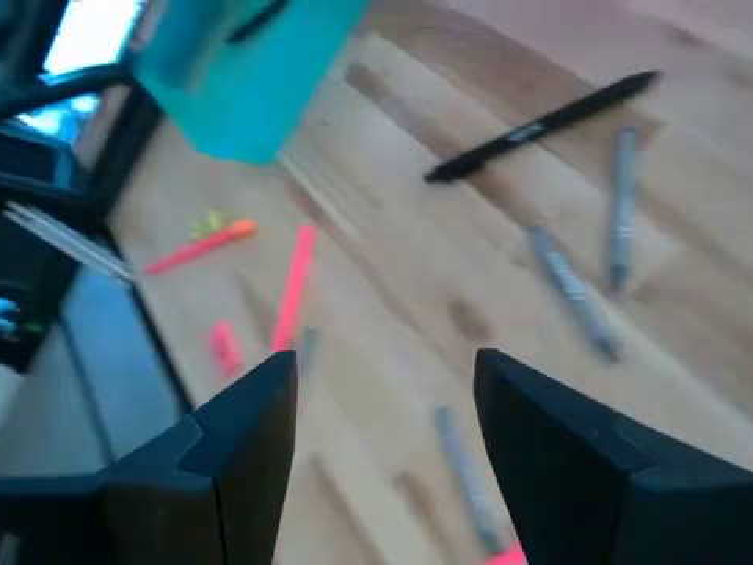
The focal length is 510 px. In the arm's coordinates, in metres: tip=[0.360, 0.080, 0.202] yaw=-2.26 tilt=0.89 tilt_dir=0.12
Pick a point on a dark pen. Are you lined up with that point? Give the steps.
Dark pen: at (604, 99)
Spot straight below the gripper: (634, 381)
Gap right in the picture ≈ 0.004 m
Gap up in the picture ≈ 0.155 m
Picture right, in the arm's axes = (cos(yaw), sin(yaw)) = (cos(-2.26), sin(-2.26)) = (-0.636, -0.772)
Picture up, in the arm's axes = (-sin(yaw), cos(yaw)) = (0.772, -0.636)
Move = gap right × picture right + gap up × picture up = 0.004 × (-0.636, -0.772) + 0.155 × (0.772, -0.636) = (0.117, -0.102) m
Target = tip + move = (0.360, 0.080) + (0.117, -0.102) = (0.477, -0.022) m
Length of the move = √(0.117² + (-0.102)²) = 0.155 m
Lined up (within 0.02 m)? 0.155 ≥ 0.02, so no
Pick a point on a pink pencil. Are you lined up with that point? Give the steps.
Pink pencil: at (300, 261)
Spot straight below the gripper: (634, 381)
Gap right in the picture ≈ -0.233 m
Gap up in the picture ≈ 0.099 m
Picture right, in the arm's axes = (cos(yaw), sin(yaw)) = (cos(-2.26), sin(-2.26)) = (-0.636, -0.772)
Picture up, in the arm's axes = (-sin(yaw), cos(yaw)) = (0.772, -0.636)
Move = gap right × picture right + gap up × picture up = -0.233 × (-0.636, -0.772) + 0.099 × (0.772, -0.636) = (0.225, 0.117) m
Target = tip + move = (0.360, 0.080) + (0.225, 0.117) = (0.585, 0.197) m
Length of the move = √(0.225² + 0.117²) = 0.254 m
Lined up (within 0.02 m)? 0.254 ≥ 0.02, so no
